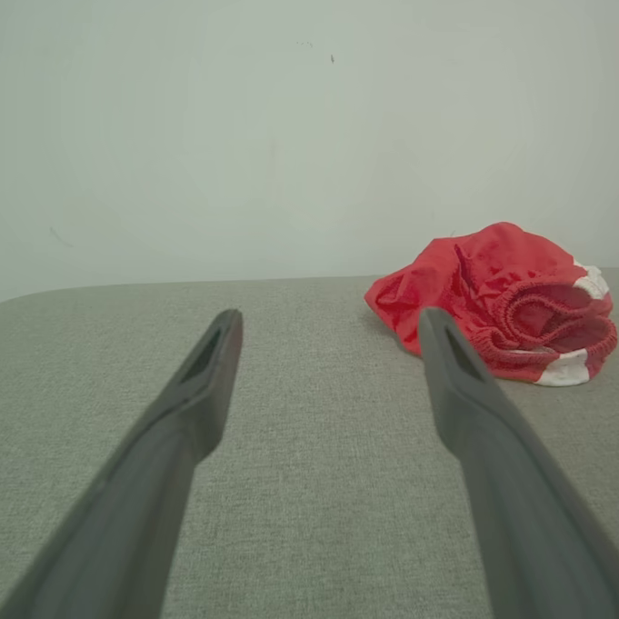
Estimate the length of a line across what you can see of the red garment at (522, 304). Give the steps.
True span: about 16.7 cm
Endpoints: (398, 271), (615, 329)
Span in pixels = sqrt((615 - 398)^2 + (329 - 271)^2) = 225 px
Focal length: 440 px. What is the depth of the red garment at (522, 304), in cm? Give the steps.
Depth = focal length * true span / span in pixels = 440 * 16.7 / 225 = 32.7 cm
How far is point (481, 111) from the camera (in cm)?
61.8
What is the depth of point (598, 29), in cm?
58.4
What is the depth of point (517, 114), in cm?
62.4
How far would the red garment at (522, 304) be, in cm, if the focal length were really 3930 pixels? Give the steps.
Depth = focal length * true span / span in pixels = 3930 * 16.7 / 225 = 291.7 cm
